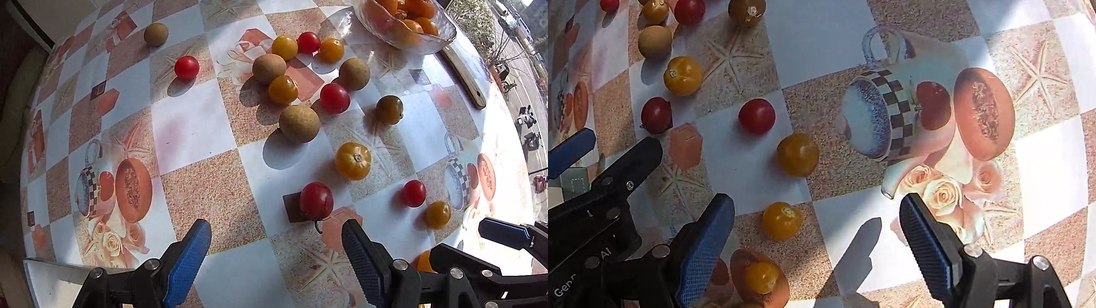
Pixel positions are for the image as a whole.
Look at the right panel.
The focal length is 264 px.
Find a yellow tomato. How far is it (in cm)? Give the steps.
Position in the image: (781, 220)
Opposite edges: (765, 209), (797, 232)
Span in pixels = √((797 − 765)² + (232 − 209)²) = 39 px
True span ≈ 2.1 cm
Depth = focal length × true span / span in pixels = 264 × 2.1 / 39 = 14.2 cm
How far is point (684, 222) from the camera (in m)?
0.162
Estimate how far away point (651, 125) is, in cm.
14.9
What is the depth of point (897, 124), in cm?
13.8
